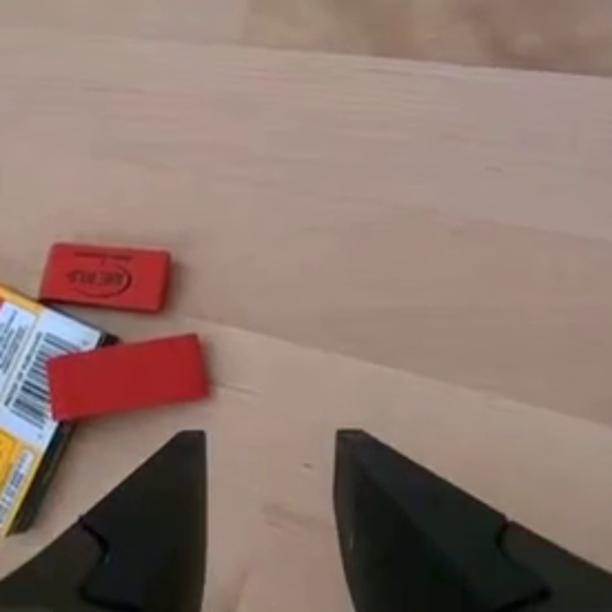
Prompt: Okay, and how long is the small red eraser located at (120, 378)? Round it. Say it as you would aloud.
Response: two inches

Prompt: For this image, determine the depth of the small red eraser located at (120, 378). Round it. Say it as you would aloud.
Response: nine inches

